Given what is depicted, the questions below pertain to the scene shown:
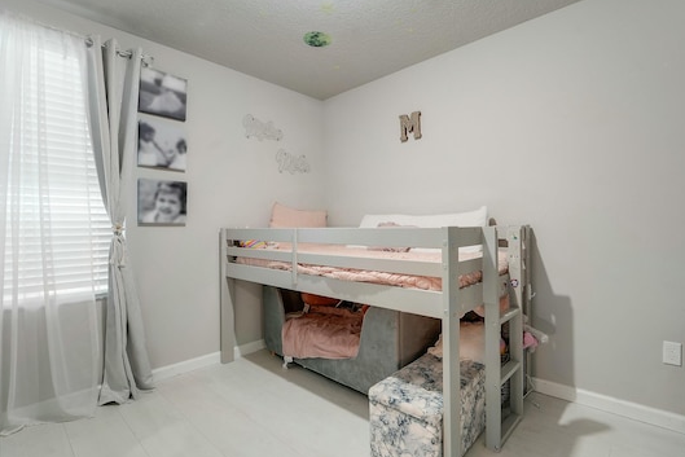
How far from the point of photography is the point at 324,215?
3.24 meters

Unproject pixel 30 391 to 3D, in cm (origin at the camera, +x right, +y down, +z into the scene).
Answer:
(-158, 83, 186)

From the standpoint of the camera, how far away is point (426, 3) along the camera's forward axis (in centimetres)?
185

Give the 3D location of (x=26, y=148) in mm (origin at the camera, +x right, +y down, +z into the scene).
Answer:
(-1596, -410, 1835)

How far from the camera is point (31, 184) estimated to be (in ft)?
6.09

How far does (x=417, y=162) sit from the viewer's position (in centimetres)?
258

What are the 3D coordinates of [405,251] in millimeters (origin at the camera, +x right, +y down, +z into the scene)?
(385, 138, 2039)

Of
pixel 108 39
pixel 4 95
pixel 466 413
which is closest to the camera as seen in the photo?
pixel 466 413

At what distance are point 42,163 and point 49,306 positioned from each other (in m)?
0.74

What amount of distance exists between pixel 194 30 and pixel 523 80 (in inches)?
80.8

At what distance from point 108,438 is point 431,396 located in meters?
1.54

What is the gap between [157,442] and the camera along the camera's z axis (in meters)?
1.68

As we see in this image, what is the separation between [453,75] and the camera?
235cm

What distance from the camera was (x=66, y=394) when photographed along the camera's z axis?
1.91m

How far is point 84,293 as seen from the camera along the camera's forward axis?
2007mm

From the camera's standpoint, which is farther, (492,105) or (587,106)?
(492,105)

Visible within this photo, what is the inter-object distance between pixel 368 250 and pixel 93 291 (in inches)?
62.5

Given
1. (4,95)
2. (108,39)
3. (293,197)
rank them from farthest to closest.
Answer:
(293,197) → (108,39) → (4,95)

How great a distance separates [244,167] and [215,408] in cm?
168

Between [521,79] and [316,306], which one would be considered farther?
[316,306]

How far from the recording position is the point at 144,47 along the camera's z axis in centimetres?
228

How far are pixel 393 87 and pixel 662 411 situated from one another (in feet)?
8.48
